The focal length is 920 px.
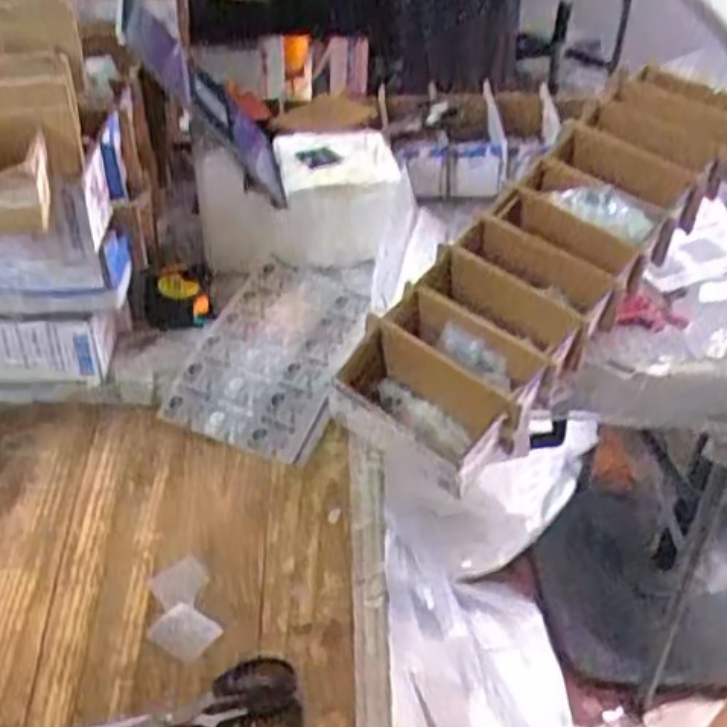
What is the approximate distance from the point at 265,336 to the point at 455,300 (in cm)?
21.8

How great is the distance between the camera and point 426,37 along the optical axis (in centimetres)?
149.0

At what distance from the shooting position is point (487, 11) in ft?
5.319

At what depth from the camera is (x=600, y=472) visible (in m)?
1.975

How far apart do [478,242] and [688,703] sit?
977 mm

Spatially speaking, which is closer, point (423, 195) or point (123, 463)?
point (123, 463)

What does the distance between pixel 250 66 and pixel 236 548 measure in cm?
94.7

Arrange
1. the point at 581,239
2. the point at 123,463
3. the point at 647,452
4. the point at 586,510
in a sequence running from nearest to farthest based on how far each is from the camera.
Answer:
1. the point at 123,463
2. the point at 581,239
3. the point at 586,510
4. the point at 647,452

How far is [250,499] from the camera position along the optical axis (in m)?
0.858

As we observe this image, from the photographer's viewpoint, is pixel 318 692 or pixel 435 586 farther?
pixel 435 586

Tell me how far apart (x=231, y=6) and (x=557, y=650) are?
1132 millimetres

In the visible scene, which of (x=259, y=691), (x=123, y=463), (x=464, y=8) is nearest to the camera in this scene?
(x=259, y=691)

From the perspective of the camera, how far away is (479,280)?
3.153 ft

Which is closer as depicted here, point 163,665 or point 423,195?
point 163,665

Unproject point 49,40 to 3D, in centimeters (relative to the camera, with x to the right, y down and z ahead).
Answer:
(-29.9, -30.7, 88.3)

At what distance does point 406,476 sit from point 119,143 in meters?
0.599

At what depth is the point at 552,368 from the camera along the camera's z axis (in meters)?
0.902

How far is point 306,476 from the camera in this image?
0.858 m

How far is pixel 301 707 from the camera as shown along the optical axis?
0.689 metres

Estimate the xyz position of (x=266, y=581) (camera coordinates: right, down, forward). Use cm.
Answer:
(-8.3, 18.7, 78.4)

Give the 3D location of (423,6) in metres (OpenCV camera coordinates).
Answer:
(0.091, -0.543, 1.422)

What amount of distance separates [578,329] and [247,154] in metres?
0.424

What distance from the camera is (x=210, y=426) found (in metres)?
0.928
